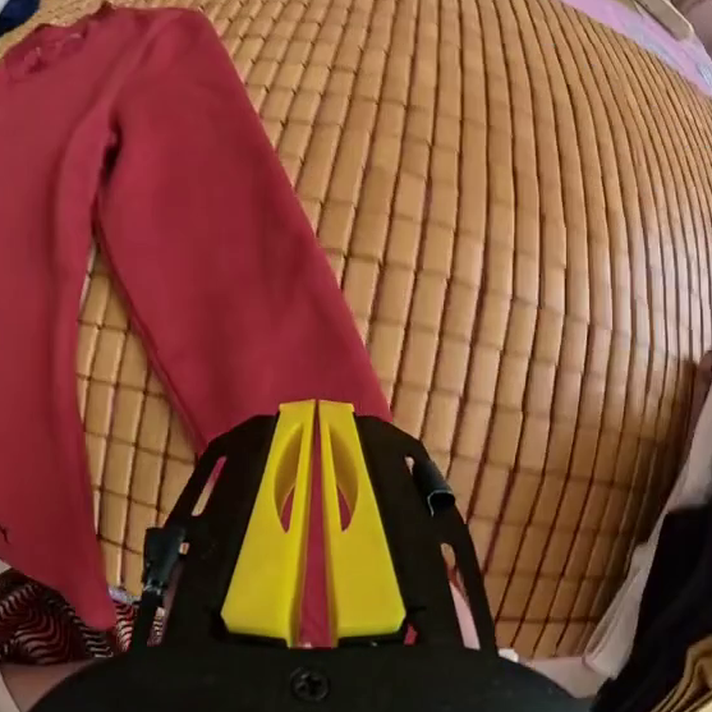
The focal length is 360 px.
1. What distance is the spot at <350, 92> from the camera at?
The camera is 10.5 inches from the spot at <350, 92>.
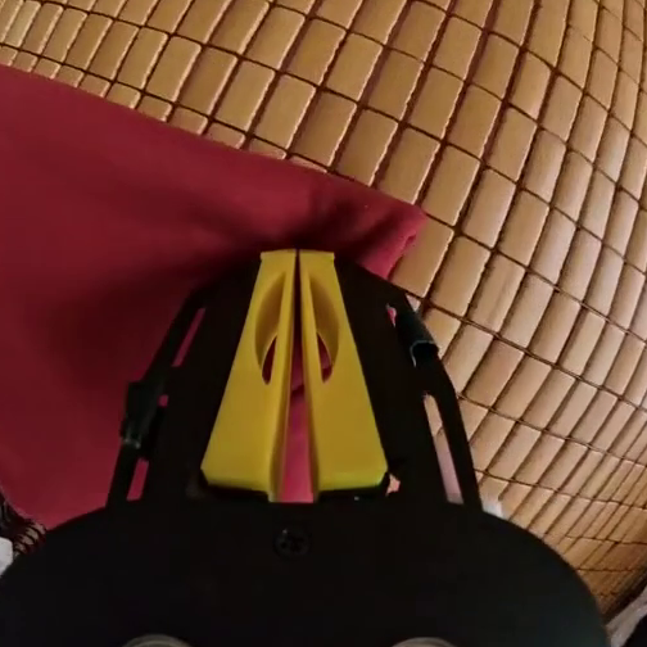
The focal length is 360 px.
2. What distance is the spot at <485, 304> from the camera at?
The camera is 7.1 inches from the spot at <485, 304>.
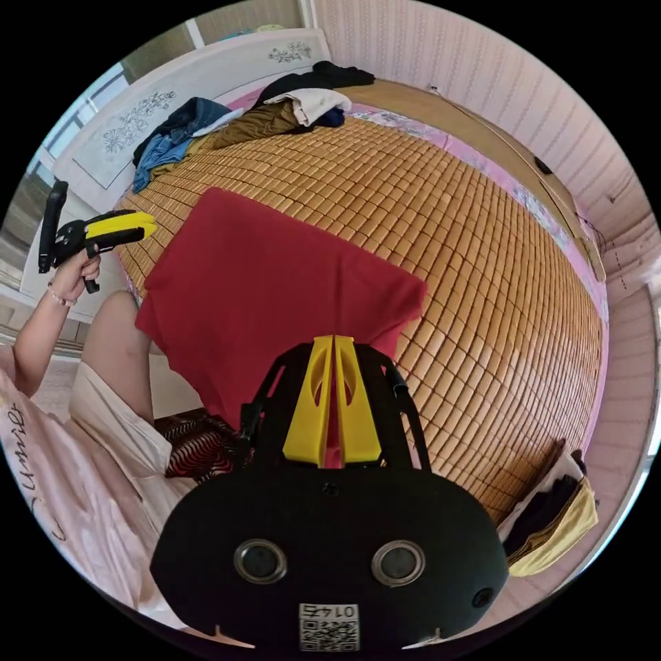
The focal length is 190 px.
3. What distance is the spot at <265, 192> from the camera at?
The camera is 12.8 inches from the spot at <265, 192>.
